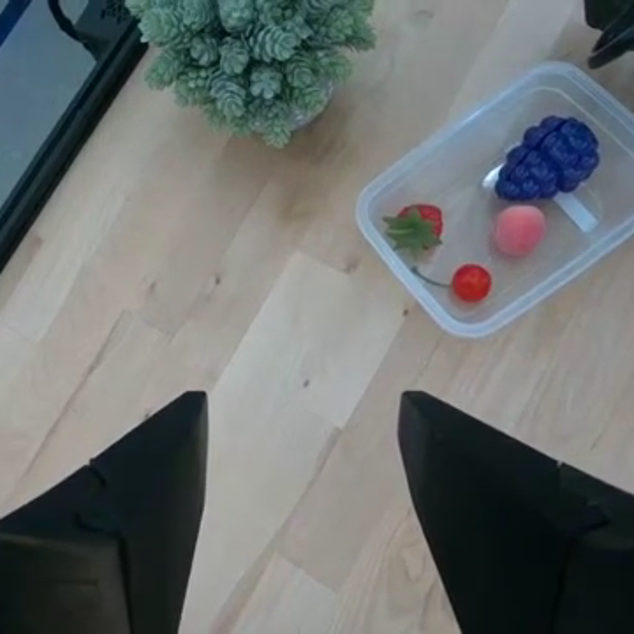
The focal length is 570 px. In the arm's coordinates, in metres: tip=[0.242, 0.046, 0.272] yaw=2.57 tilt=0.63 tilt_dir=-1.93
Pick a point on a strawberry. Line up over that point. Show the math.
Strawberry: at (414, 228)
Spot straight below the gripper: (341, 460)
Gap right in the image: about 0.056 m
Gap up in the image: about 0.149 m
Image right, in the arm's axes = (cos(yaw), sin(yaw)) = (cos(2.57), sin(2.57)) = (-0.841, 0.541)
Image up, in the arm's axes = (-sin(yaw), cos(yaw)) = (-0.541, -0.841)
Move = gap right * image right + gap up * image up = 0.056 * (-0.841, 0.541) + 0.149 * (-0.541, -0.841) = (-0.128, -0.095) m
Goal = tip + move = (0.242, 0.046) + (-0.128, -0.095) = (0.114, -0.049) m
Distance to move = sqrt((-0.128)^2 + (-0.095)^2) = 0.159 m
Lined up before the move (within 0.02 m)? 0.159 >= 0.02, so no
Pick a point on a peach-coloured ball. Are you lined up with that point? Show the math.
Peach-coloured ball: at (518, 229)
Spot straight below the gripper: (341, 460)
Gap right in the image: about 0.120 m
Gap up in the image: about 0.142 m
Image right, in the arm's axes = (cos(yaw), sin(yaw)) = (cos(2.57), sin(2.57)) = (-0.841, 0.541)
Image up, in the arm's axes = (-sin(yaw), cos(yaw)) = (-0.541, -0.841)
Move = gap right * image right + gap up * image up = 0.120 * (-0.841, 0.541) + 0.142 * (-0.541, -0.841) = (-0.178, -0.055) m
Goal = tip + move = (0.242, 0.046) + (-0.178, -0.055) = (0.064, -0.009) m
Distance to move = sqrt((-0.178)^2 + (-0.055)^2) = 0.186 m
Lined up (within 0.02 m)? 0.186 >= 0.02, so no
